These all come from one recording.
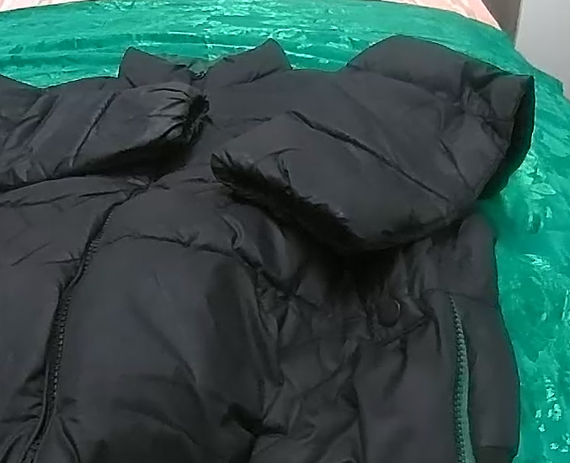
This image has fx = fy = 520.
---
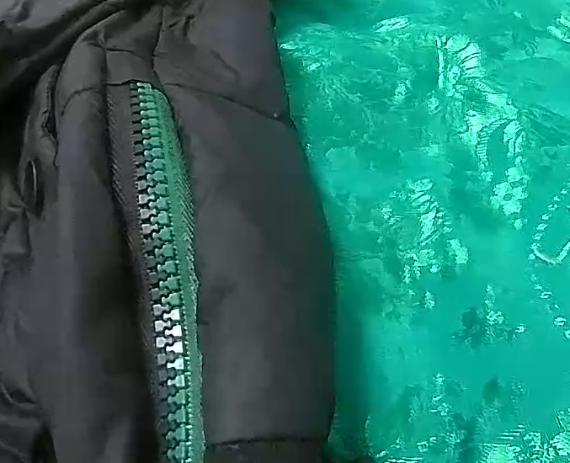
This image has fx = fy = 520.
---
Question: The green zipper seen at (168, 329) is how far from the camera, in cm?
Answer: 10

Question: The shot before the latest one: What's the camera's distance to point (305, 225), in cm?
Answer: 30

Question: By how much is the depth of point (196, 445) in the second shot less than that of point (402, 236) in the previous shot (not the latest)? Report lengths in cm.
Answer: 21

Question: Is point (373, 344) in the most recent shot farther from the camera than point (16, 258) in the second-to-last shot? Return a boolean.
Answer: false

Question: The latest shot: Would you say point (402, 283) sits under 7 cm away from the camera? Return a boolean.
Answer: false

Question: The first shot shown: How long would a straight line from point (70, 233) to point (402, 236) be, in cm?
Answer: 20

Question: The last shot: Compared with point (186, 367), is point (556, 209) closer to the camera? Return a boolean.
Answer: false

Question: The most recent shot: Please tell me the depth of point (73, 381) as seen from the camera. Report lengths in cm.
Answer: 9

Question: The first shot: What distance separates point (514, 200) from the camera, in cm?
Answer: 47

